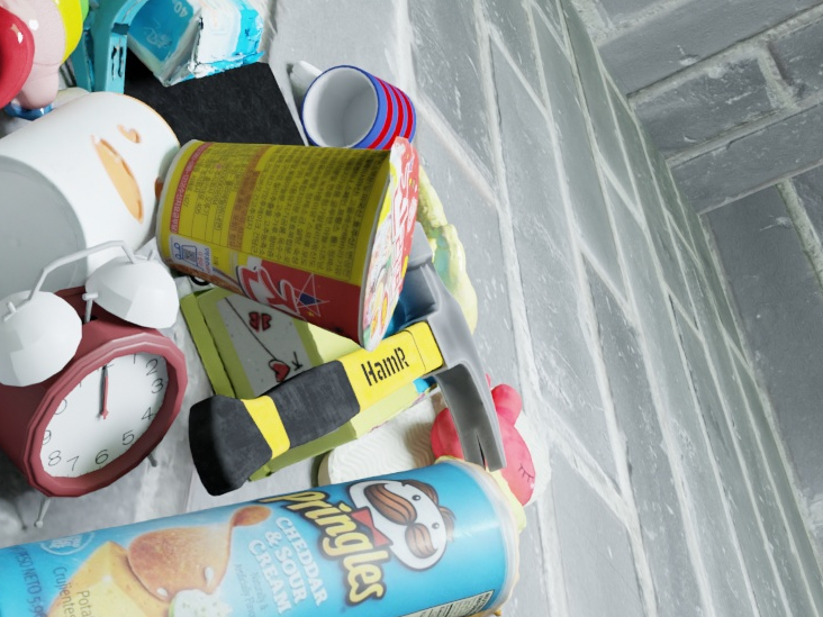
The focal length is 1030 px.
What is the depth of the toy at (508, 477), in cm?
71.8
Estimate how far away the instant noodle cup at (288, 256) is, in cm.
51.1
